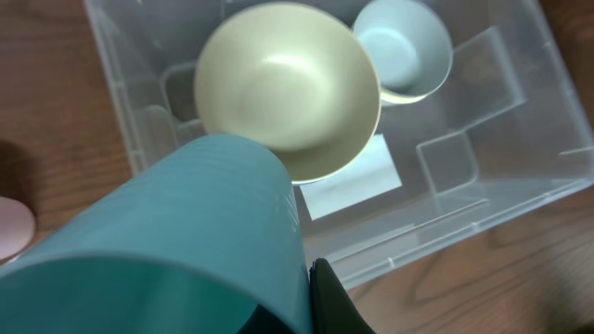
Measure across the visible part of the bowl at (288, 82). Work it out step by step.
Real span ≈ 16.6 cm
Edges: (209, 38), (372, 134)
Span in pixels = sqrt((372 - 209)^2 + (134 - 38)^2) = 189 px
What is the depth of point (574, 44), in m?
0.468
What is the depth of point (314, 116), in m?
0.333
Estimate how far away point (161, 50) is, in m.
0.287
